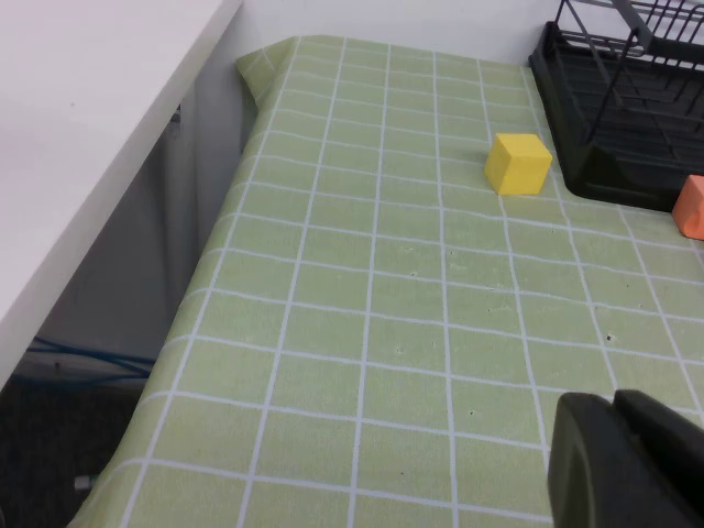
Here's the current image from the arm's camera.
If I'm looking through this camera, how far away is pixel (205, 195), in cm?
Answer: About 93.7 centimetres.
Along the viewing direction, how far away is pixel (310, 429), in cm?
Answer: About 33.7 centimetres from the camera.
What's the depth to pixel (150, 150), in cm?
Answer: Roughly 50.4 centimetres from the viewpoint.
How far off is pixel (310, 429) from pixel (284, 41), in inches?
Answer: ~22.5 inches
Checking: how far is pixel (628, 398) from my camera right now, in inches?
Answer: The depth is 4.2 inches.
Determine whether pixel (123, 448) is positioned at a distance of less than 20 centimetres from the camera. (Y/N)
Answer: N
